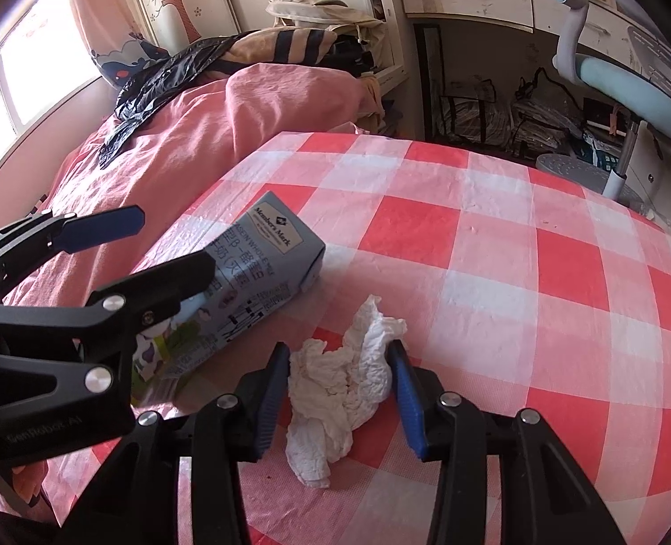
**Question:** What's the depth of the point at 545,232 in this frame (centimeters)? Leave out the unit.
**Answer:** 14.4

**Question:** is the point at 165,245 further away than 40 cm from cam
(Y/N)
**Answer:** N

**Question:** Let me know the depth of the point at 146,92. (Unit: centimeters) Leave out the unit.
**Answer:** 49.3

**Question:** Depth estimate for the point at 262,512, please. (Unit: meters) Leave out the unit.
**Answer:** 0.084

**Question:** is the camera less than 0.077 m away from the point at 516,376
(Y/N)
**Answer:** N

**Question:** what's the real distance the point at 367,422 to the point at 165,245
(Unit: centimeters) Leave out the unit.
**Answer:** 22.3

